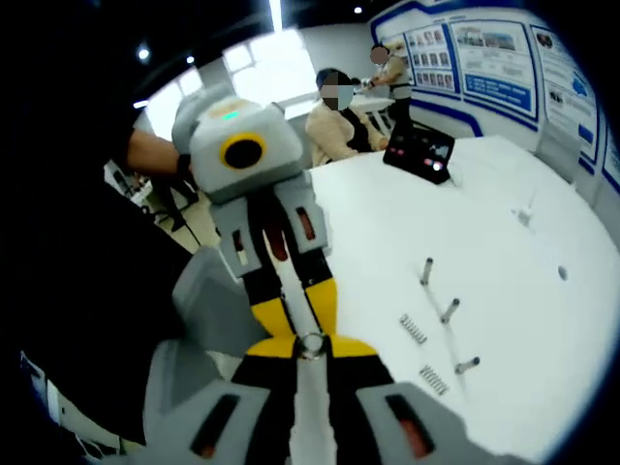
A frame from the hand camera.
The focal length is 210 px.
lens-to-point column 385, row 241 distance ... 38 centimeters
less depth (point column 407, row 99 vs point column 399, row 356) ... Point column 399, row 356
point column 303, row 239 vs point column 341, row 343 nearer camera ... Point column 341, row 343
point column 354, row 299 range from camera ... 31 centimeters
real distance point column 385, row 241 to point column 307, row 391 ... 30 centimeters
